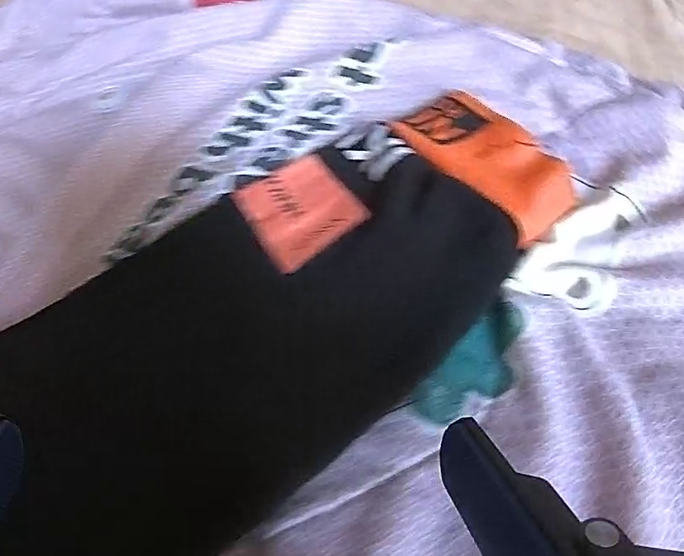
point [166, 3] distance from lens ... 33.6 cm.
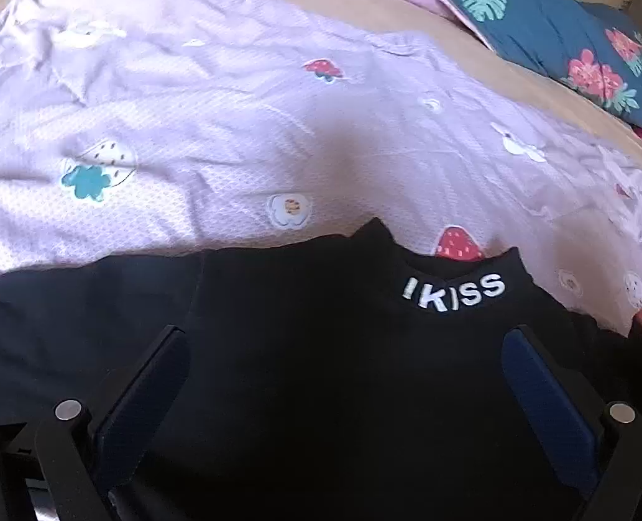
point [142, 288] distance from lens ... 21.1 cm.
